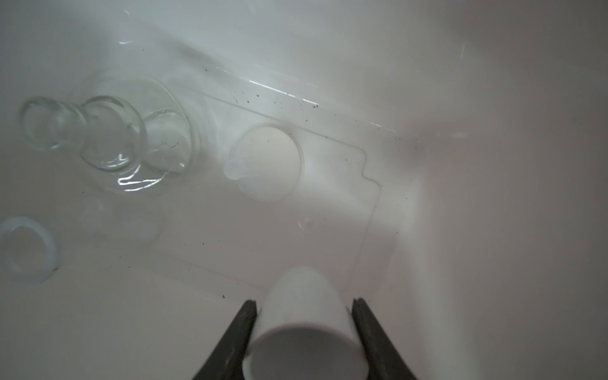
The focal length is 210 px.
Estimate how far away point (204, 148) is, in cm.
18.1
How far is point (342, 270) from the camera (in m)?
0.189
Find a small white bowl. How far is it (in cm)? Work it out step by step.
Pixel: (267, 162)
Opposite edges: (239, 138), (293, 190)
Span in the image = √((293 - 239)² + (190 - 138)²) = 75 px
True span ≈ 6.1 cm
Distance from the camera = focal length × true span / span in the image = 210 × 6.1 / 75 = 17.1 cm
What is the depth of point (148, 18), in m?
0.168
